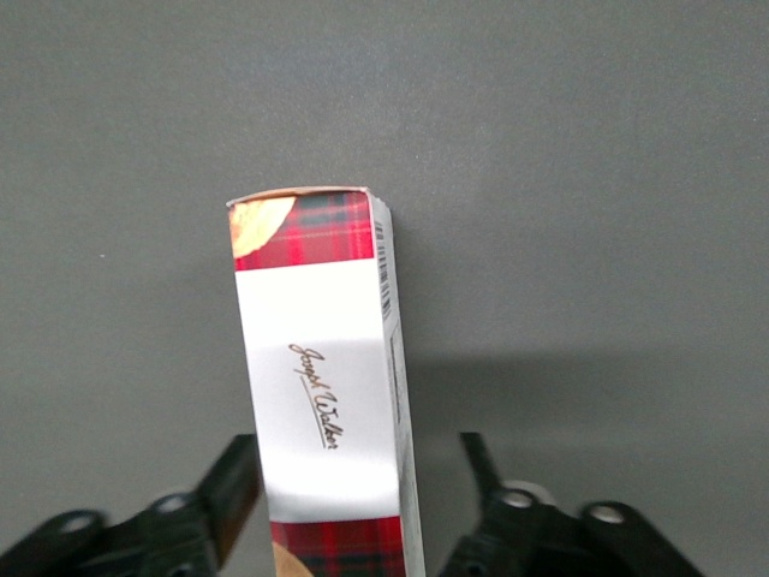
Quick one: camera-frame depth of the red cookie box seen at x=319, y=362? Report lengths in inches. 5.0
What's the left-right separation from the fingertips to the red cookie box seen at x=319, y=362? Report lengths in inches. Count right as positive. -0.3
